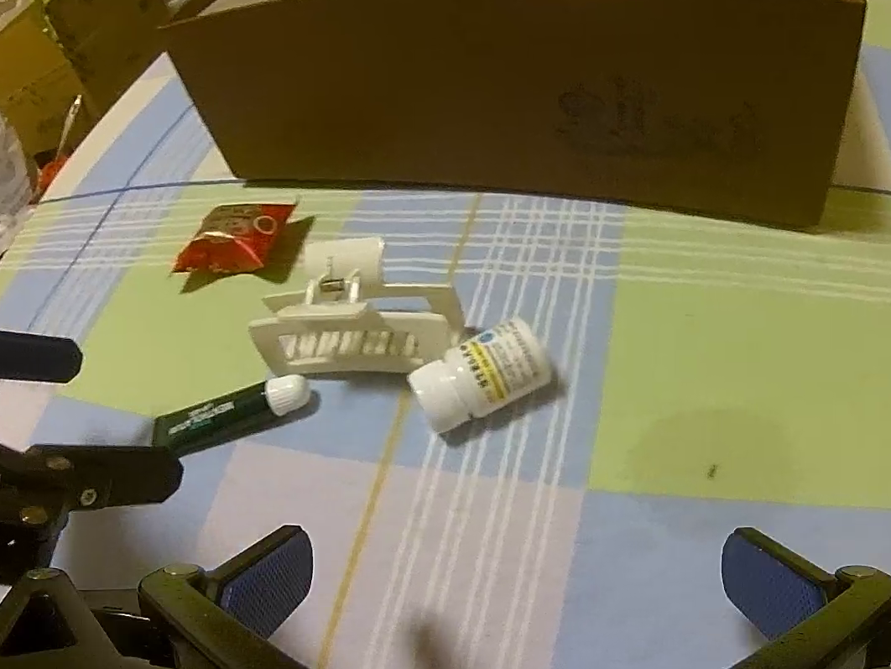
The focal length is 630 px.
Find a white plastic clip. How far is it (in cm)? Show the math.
Pixel: (320, 329)
Edges: (355, 238), (357, 371)
Span in pixels = √((357 - 355)² + (371 - 238)²) = 133 px
True span ≈ 5.2 cm
Depth = focal length · true span / span in pixels = 630 · 5.2 / 133 = 24.6 cm
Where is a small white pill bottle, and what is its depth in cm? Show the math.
Pixel: (502, 363)
Edges: (420, 405), (541, 344)
Span in pixels = √((541 - 420)² + (405 - 344)²) = 136 px
True span ≈ 4.7 cm
Depth = focal length · true span / span in pixels = 630 · 4.7 / 136 = 21.8 cm
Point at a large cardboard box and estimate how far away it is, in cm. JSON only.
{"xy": [549, 30], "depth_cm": 21.7}
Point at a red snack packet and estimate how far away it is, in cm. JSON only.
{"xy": [237, 234], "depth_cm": 28.9}
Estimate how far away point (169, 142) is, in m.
0.407
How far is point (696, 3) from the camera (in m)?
0.189
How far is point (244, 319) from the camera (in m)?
0.286
